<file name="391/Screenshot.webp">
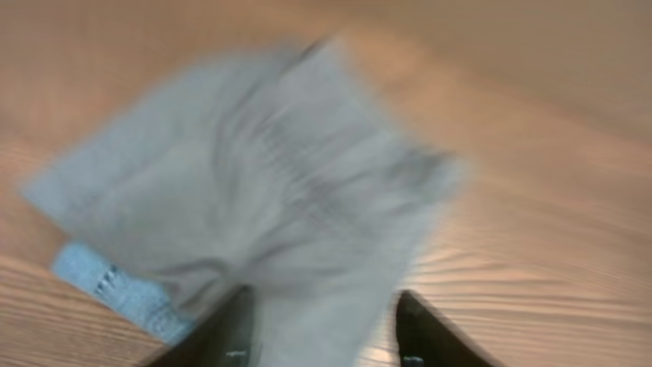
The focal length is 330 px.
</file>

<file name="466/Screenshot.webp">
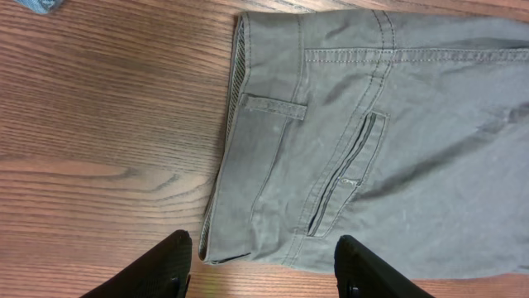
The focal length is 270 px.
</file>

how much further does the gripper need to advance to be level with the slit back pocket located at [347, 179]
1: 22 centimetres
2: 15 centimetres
2
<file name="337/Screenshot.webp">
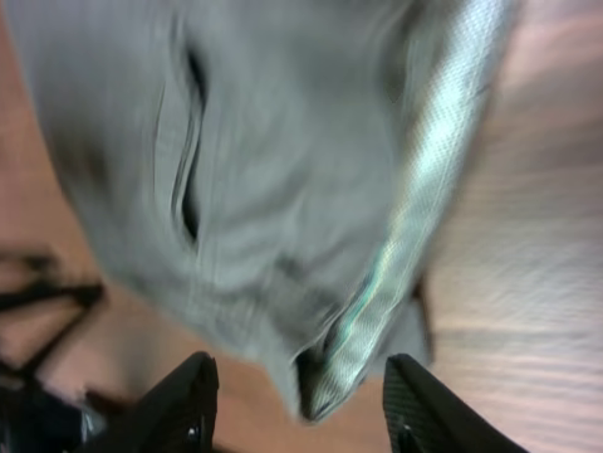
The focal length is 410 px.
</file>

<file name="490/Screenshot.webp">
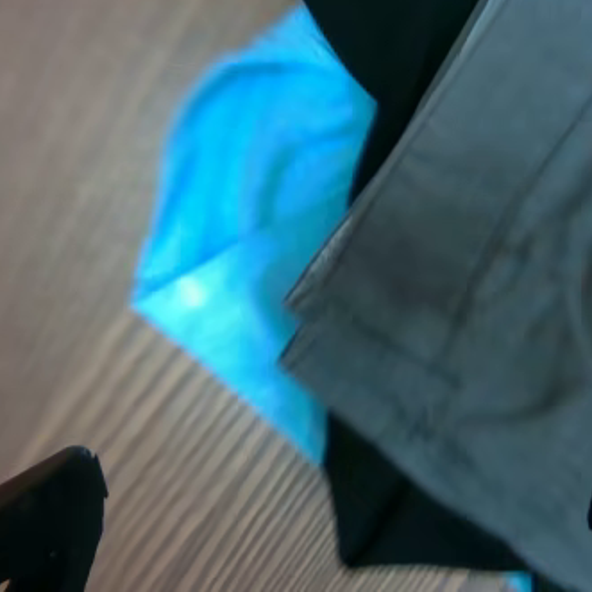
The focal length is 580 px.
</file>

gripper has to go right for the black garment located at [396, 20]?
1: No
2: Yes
2
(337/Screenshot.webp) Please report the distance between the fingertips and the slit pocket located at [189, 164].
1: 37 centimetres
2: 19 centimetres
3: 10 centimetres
2
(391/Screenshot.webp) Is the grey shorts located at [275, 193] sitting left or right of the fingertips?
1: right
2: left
2
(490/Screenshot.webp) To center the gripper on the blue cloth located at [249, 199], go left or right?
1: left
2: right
1
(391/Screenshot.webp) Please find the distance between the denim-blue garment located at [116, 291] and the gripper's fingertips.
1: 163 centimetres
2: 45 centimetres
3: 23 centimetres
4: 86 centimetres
3
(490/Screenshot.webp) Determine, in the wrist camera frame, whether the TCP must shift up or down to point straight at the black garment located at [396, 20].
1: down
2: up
2
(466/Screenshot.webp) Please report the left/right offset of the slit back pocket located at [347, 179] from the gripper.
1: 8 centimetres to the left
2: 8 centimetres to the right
2
